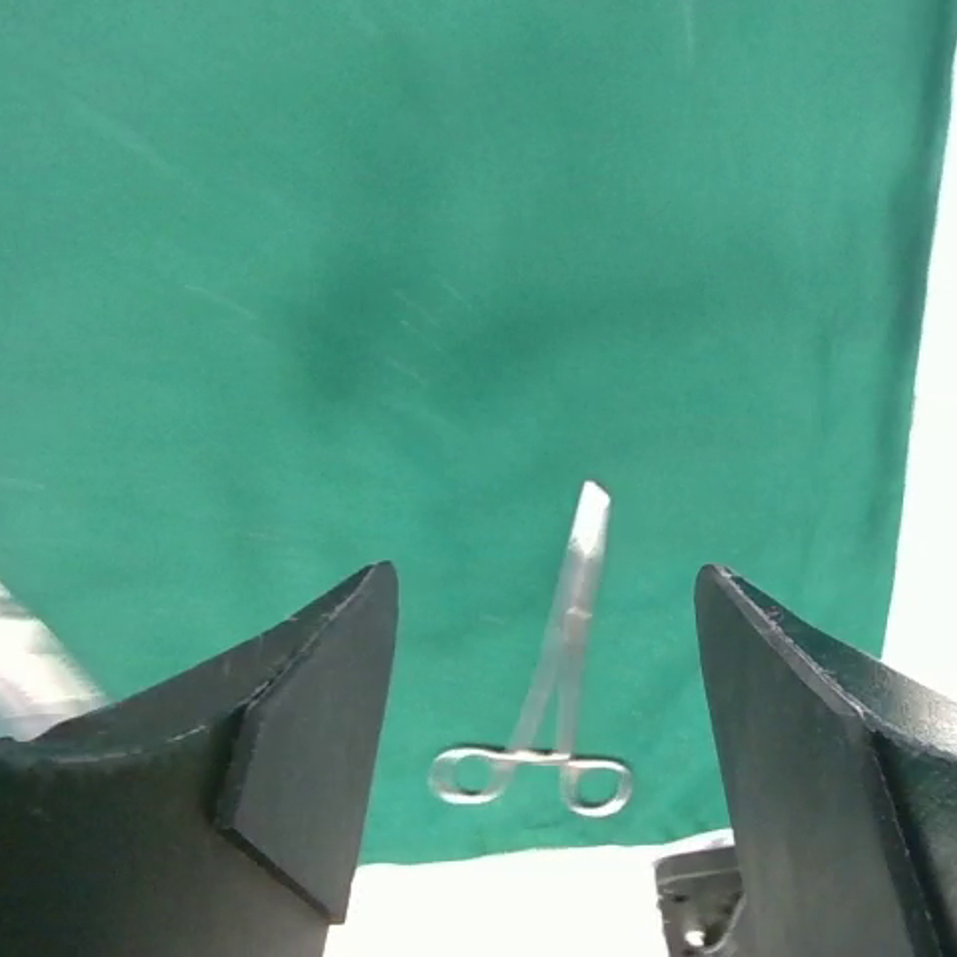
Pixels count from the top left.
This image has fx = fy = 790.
forward gripper travel left to the cloth at (290, 294): 9.0cm
side offset from the fingertips to the cloth at (290, 294): Left by 6.8cm
